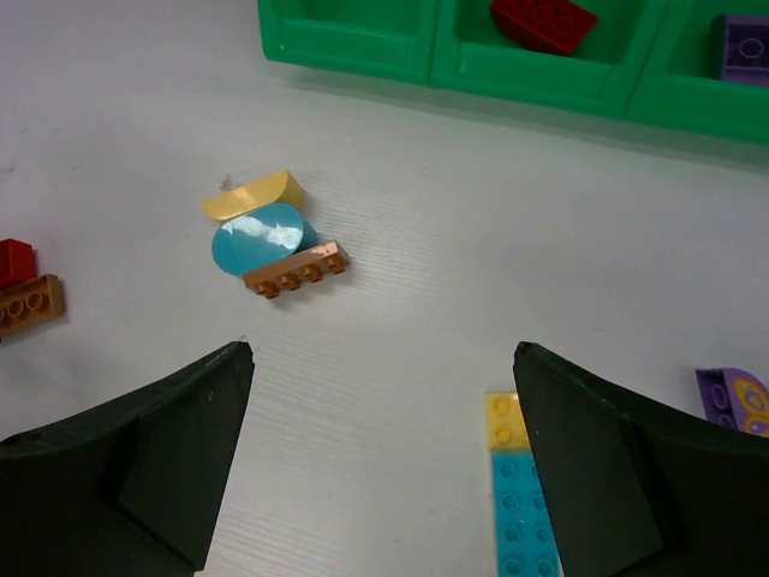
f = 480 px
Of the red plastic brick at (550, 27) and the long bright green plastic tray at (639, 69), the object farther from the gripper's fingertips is the red plastic brick.
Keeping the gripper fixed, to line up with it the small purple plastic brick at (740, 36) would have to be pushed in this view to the left.
